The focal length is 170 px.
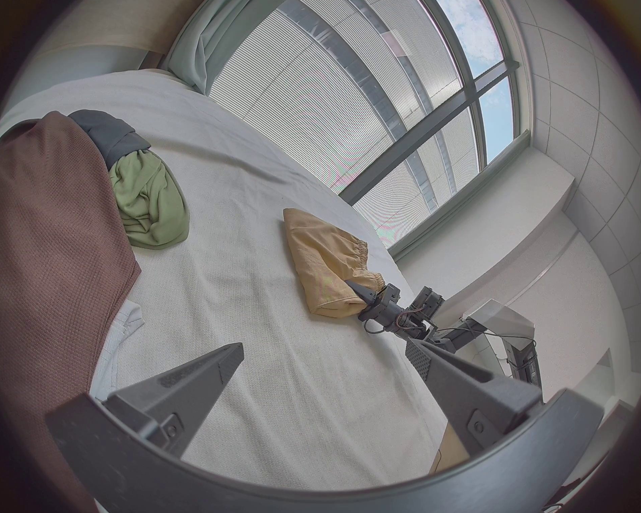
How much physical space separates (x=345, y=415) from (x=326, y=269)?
0.764ft

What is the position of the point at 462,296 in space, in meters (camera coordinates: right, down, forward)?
(1.796, 0.507, 1.793)

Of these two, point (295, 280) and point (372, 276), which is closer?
point (295, 280)

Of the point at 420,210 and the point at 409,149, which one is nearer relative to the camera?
the point at 409,149

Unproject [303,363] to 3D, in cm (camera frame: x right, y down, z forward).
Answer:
(-2.2, 13.7, 20.2)

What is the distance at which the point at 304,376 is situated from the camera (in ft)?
0.619

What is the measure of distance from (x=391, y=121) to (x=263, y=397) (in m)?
1.629

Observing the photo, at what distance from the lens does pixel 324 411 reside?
170 mm

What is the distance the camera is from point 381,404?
9.48 inches

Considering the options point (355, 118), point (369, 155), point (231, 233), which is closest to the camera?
point (231, 233)

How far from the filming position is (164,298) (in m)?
0.130

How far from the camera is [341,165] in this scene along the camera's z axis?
1.271m

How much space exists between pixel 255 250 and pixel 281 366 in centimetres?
17.3

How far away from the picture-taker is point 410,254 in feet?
6.614

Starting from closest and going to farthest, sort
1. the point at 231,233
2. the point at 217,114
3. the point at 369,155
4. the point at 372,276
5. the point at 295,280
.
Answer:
the point at 231,233
the point at 295,280
the point at 372,276
the point at 217,114
the point at 369,155

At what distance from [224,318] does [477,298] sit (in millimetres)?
2870

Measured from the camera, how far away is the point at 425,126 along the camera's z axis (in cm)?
108.1

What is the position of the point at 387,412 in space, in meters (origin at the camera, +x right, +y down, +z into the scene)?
(0.121, 0.279, 0.234)

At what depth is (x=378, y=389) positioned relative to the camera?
26.2 centimetres

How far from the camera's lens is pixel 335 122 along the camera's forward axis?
1002 mm

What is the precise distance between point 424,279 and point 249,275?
82.93 inches

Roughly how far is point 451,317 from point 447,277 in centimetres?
77.8
